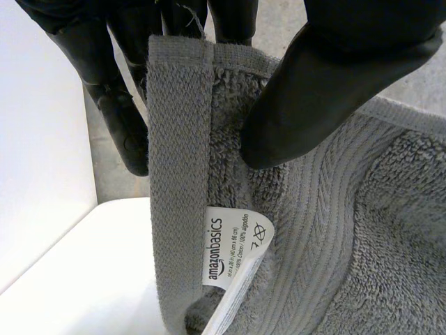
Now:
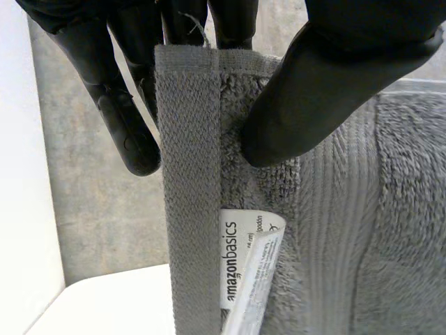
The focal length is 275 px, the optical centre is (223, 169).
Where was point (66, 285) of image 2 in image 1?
[98, 202]
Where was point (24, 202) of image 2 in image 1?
[55, 102]
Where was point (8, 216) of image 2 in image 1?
[39, 111]
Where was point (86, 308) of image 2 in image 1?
[119, 225]
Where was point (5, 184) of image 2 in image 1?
[35, 73]
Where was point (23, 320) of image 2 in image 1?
[56, 226]
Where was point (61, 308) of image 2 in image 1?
[94, 222]
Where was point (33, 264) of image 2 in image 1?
[66, 171]
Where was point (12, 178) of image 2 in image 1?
[43, 69]
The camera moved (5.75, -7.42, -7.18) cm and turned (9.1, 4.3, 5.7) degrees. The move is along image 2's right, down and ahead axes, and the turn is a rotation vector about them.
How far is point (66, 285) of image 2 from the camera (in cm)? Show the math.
In image 1: (98, 202)
Lens distortion: small
Corrected for the turn = (98, 202) rotated by (-9.1, -4.3, -5.7) degrees = (73, 264)
Shift in y = 264 - 285 = -21 px
Pixels from centre = 264 - 169 = 95 px
Depth = (focal length * move down - pixels from centre * move ahead) / shift = (275 * (-7.42) - 95 * (-7.18)) / (-21) = (-2040.5 - (-682.1)) / (-21) = -1358.4 / (-21) = 64.7 cm
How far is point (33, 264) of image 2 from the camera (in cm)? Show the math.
In image 1: (66, 171)
Lens distortion: small
Corrected for the turn = (66, 171) rotated by (-9.1, -4.3, -5.7) degrees = (37, 234)
Shift in y = 234 - 264 = -30 px
Pixels from centre = 234 - 169 = 65 px
Depth = (focal length * move down - pixels from centre * move ahead) / shift = (275 * (-7.42) - 65 * (-7.18)) / (-30) = (-2040.5 - (-466.7)) / (-30) = -1573.8 / (-30) = 52.5 cm
